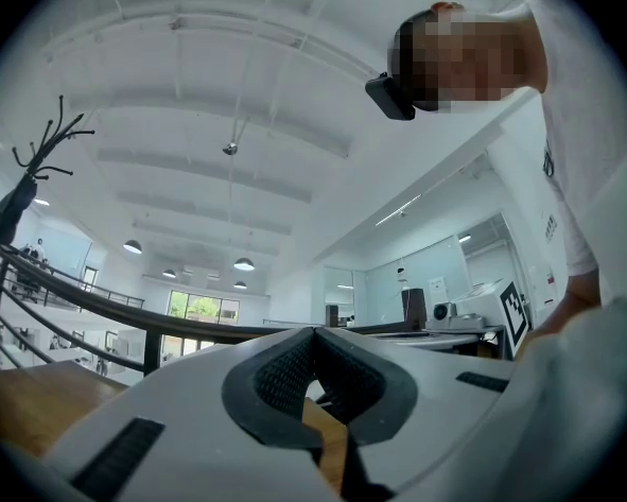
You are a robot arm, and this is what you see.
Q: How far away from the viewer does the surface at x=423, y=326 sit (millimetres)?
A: around 1135 millimetres
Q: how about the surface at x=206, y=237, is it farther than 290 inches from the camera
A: no
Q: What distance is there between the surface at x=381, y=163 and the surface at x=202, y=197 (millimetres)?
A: around 4690 millimetres
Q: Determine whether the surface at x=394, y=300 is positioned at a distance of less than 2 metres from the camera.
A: no
